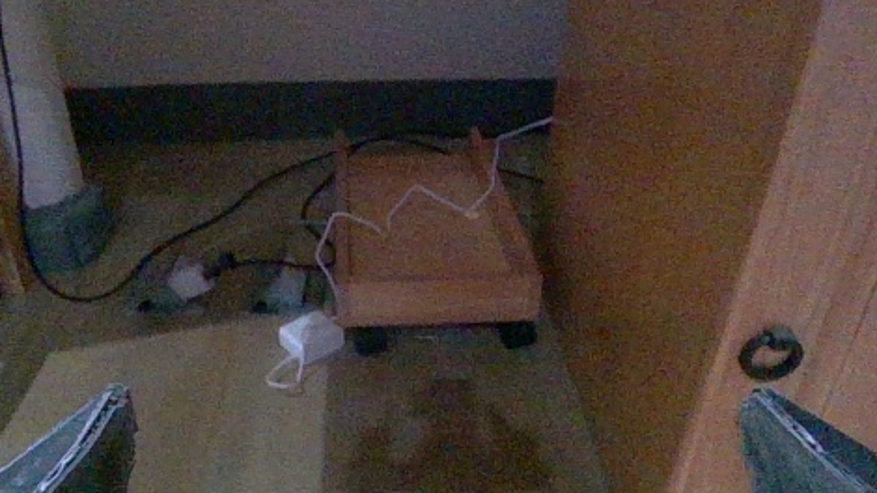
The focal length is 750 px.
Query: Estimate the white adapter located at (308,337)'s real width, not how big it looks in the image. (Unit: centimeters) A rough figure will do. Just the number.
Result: 7
